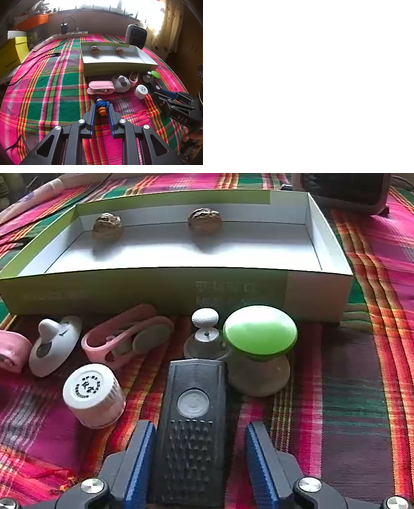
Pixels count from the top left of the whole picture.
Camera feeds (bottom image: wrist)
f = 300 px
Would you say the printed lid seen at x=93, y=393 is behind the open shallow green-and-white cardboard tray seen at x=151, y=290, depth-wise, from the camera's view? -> no
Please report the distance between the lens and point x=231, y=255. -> 23.0 centimeters
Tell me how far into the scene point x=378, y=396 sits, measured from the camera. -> 13.5 centimeters
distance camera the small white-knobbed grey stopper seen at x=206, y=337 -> 14.5 centimeters
